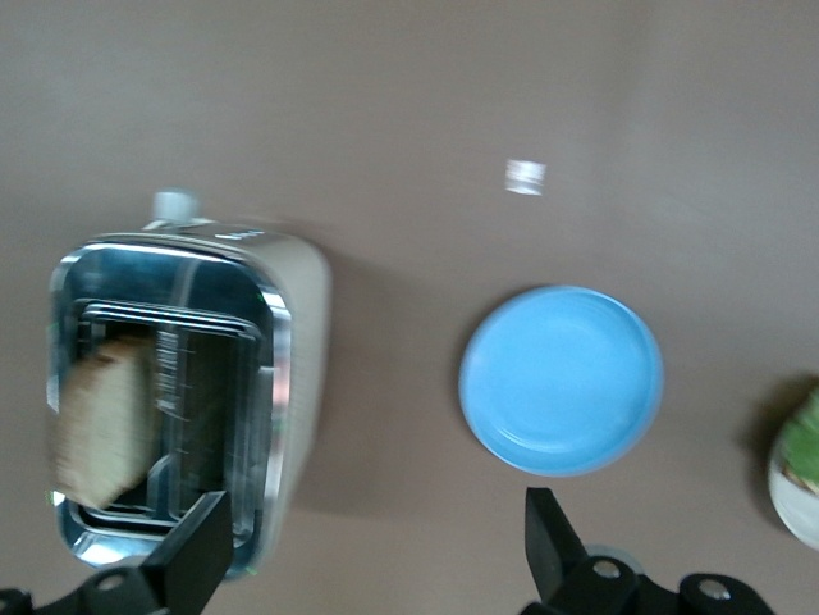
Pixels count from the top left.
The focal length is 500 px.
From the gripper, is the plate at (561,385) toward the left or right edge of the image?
right
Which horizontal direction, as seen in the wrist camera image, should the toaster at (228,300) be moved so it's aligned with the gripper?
right
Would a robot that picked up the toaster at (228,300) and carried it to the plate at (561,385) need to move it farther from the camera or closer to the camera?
farther
